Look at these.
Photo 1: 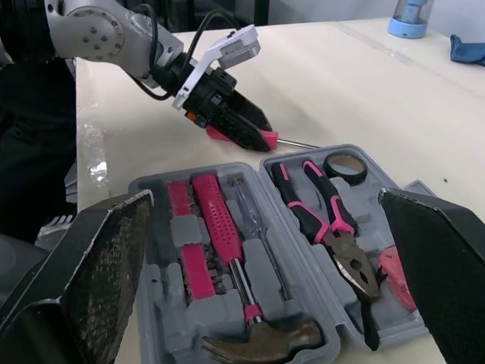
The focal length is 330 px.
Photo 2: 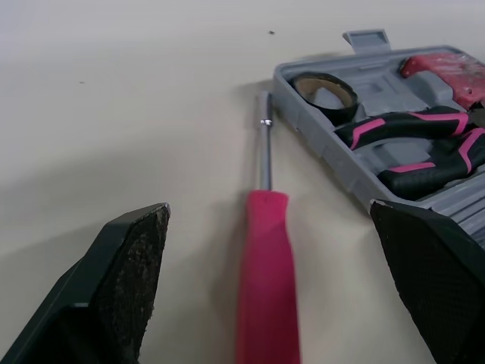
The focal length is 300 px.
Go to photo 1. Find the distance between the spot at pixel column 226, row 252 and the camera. Close to 0.257 m.
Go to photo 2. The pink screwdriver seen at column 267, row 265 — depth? About 0.106 m.
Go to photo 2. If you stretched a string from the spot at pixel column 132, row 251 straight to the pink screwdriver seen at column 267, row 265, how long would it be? Approximately 0.052 m.
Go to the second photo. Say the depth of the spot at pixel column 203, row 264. 0.116 m, roughly.
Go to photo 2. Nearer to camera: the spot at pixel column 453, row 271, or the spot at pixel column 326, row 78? That's the spot at pixel column 453, row 271.
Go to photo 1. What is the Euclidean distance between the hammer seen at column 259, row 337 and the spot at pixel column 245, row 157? Around 0.208 m.
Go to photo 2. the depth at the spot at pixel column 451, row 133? Roughly 0.181 m.
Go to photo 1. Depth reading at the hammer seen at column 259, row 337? Its depth is about 0.207 m.
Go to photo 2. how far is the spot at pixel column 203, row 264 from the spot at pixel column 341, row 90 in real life Just about 0.136 m.
